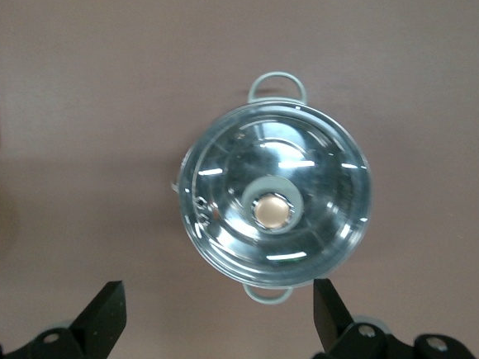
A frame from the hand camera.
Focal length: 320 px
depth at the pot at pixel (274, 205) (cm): 35
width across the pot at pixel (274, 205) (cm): 24
